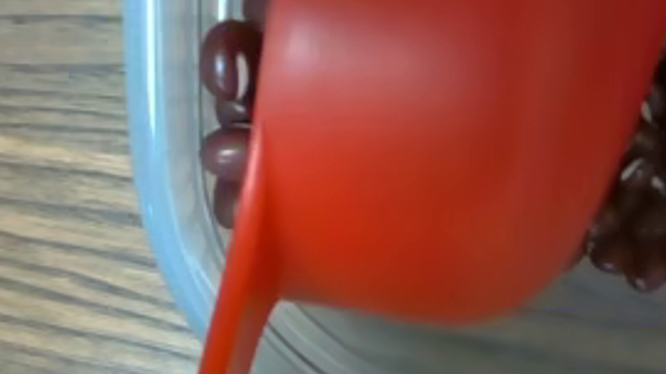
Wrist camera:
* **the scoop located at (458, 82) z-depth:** 9 centimeters
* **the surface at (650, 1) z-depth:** 10 centimeters
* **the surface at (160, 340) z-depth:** 17 centimeters
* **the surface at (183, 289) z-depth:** 16 centimeters
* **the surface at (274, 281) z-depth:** 9 centimeters
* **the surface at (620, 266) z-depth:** 14 centimeters
